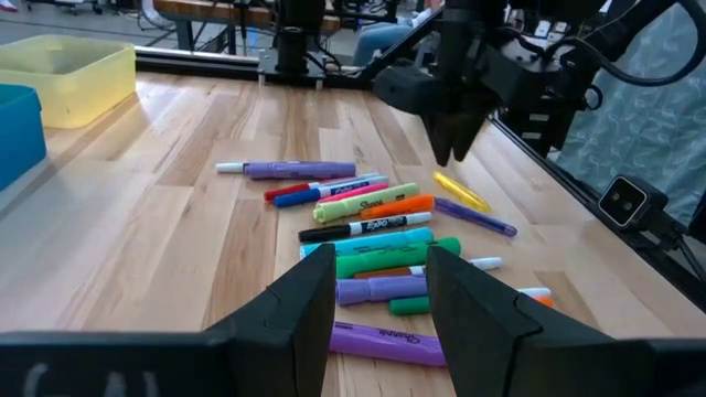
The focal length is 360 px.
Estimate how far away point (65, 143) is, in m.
0.414
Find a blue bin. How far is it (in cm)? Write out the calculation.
Location: (23, 145)
Edge pixels: (23, 86), (23, 173)
Size in pixels = 173 - 86 = 87 px
True size ~ 9.0 cm
Distance from the camera = focal length * true size / size in pixels = 360 * 9.0 / 87 = 37.2 cm
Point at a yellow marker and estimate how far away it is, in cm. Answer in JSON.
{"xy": [457, 189], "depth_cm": 41.7}
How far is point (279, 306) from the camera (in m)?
0.067
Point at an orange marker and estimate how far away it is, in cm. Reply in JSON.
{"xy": [420, 203], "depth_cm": 38.2}
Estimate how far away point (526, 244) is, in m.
0.359
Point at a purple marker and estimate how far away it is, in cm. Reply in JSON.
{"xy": [371, 342], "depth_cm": 22.9}
